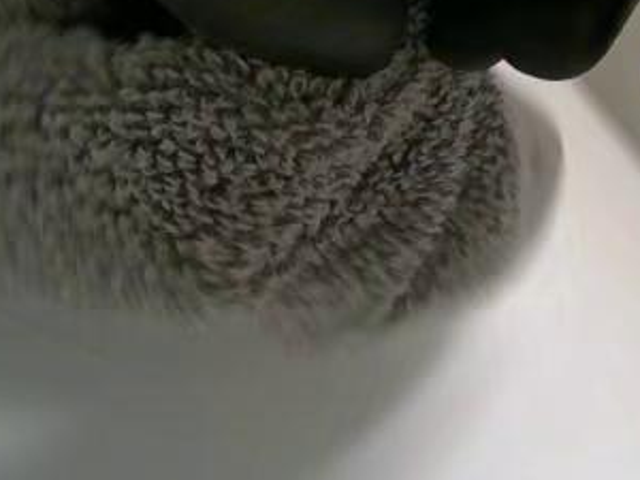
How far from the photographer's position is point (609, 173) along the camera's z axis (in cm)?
56.3

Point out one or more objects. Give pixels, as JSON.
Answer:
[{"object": "bunched towel", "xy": [263, 163]}]

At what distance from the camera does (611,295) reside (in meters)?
0.478

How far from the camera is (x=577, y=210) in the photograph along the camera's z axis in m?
0.512

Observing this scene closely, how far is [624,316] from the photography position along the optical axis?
47.4 centimetres

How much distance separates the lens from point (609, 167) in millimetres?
567
